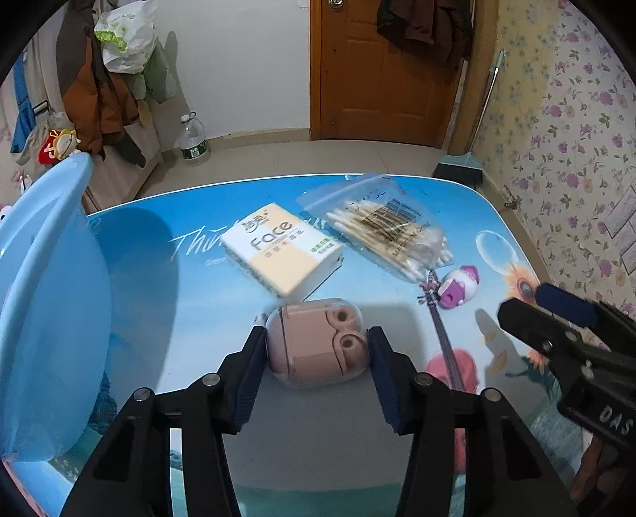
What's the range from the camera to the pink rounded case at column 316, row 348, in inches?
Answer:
~3.9 inches
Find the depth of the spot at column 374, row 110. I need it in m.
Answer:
~1.197 meters
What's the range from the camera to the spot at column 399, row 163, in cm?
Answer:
~123.2 centimeters
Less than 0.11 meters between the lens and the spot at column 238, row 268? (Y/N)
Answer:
N
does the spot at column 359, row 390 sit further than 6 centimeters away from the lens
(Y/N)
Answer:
Y
